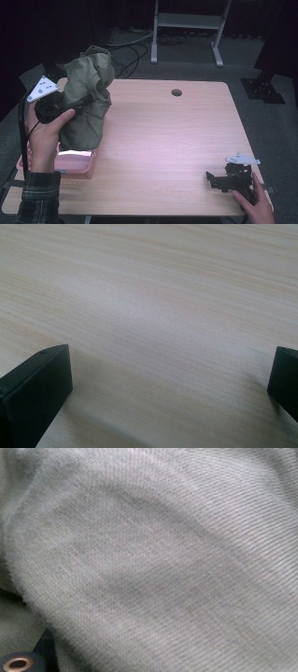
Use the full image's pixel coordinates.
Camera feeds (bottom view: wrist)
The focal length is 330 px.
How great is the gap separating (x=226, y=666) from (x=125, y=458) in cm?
4.4

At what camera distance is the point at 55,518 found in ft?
0.219

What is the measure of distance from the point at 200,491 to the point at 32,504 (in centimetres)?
3.5

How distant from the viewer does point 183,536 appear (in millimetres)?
61

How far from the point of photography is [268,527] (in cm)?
6.4

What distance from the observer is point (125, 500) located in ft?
0.208

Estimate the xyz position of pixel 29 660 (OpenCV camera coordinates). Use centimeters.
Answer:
(-2.7, 2.3, 7.3)

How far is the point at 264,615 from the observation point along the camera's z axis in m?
0.058

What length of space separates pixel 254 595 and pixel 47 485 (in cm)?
4.7

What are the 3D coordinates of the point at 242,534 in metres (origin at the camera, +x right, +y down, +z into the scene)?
(0.017, -0.005, 0.062)

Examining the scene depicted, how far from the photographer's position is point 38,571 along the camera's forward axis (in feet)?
0.212

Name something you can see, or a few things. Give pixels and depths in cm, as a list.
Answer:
- green cloth (165, 568): 6.0 cm

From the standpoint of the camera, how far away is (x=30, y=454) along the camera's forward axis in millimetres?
78

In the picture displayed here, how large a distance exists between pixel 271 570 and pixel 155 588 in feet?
0.072

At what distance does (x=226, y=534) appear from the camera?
0.061 meters
